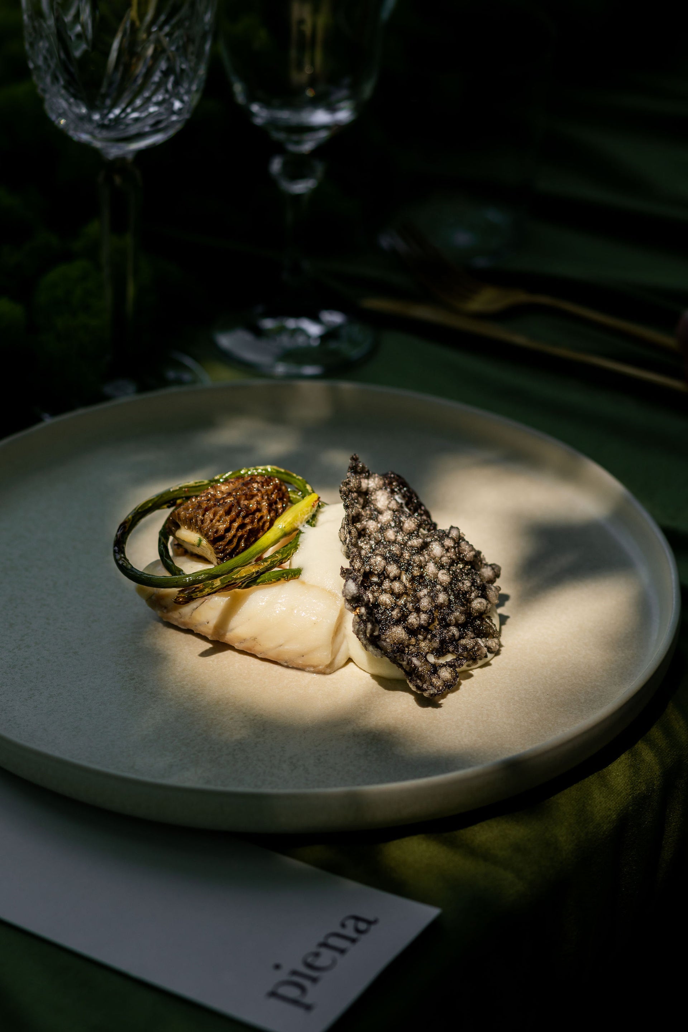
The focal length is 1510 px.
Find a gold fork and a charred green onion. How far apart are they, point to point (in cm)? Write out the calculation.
Gold fork: at (488, 293), depth: about 78.1 cm
Charred green onion: at (232, 567), depth: about 47.8 cm
Offset across the image: about 17.2 cm
Depth offset = 78.1 - 47.8 = 30.3 cm
Straight-line distance = sqrt(offset across the image^2 + depth offset^2) = sqrt(17.2^2 + 30.3^2) = 34.8 cm
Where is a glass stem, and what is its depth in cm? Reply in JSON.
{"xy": [121, 255], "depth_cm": 64.9}
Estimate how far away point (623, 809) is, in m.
0.441
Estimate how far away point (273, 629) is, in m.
0.466
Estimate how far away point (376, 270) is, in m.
0.813
